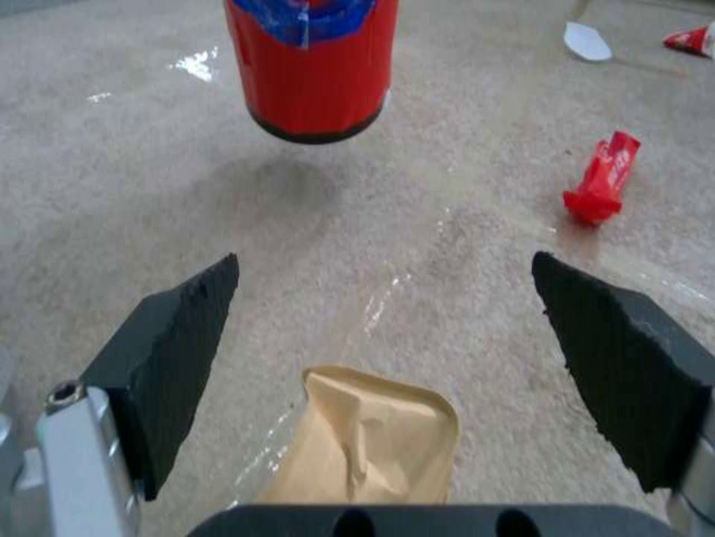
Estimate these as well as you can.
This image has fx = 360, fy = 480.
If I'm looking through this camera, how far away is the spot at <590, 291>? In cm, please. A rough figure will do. 10 cm
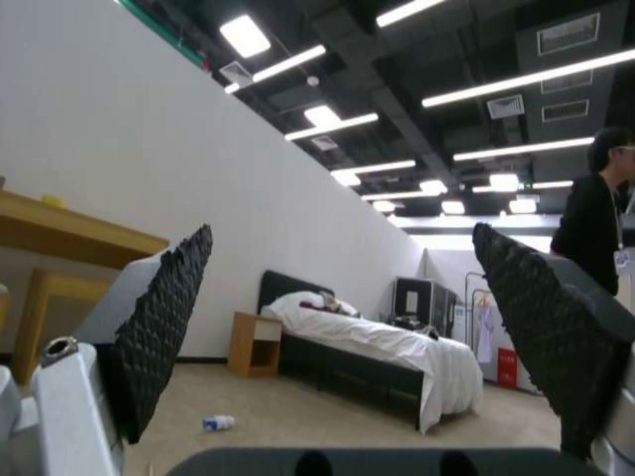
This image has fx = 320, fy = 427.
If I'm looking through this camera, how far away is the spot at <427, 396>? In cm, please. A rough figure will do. 233 cm
